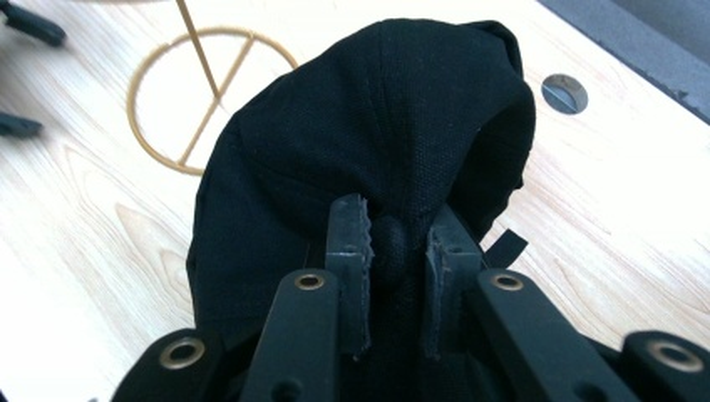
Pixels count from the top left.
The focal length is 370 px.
Checking the black cap near (369, 126) against the small dark round disc near (563, 92), the farther from the camera turns out to be the small dark round disc.
The distance from the camera to the surface at (203, 79) comes out to 338 millimetres.
The camera is separated from the surface at (138, 263) by 277 millimetres.
The distance from the camera to the surface at (657, 247) is 323 millimetres.
Between the surface at (302, 139) and the surface at (151, 34), the greater distance from the camera belongs to the surface at (151, 34).
The distance from the camera to the surface at (504, 238) is 310 millimetres.
From the black cap near (369, 126) to the surface at (151, 34) it is 344 millimetres.
Going straight from the small dark round disc near (563, 92) to the surface at (504, 238) covers 181 millimetres.
